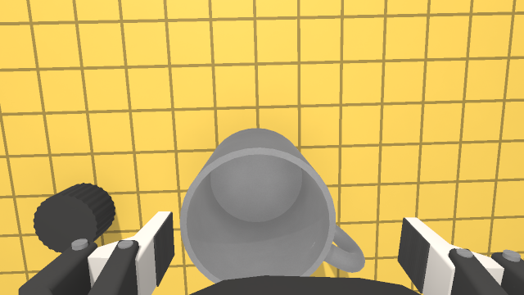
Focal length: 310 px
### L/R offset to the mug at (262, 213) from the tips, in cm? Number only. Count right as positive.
-1.2

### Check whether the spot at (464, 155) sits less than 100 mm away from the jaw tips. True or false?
false

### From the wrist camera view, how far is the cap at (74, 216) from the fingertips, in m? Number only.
0.147

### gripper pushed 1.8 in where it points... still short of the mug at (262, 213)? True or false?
true

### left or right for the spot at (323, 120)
right

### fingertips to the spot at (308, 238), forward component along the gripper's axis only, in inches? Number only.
1.2

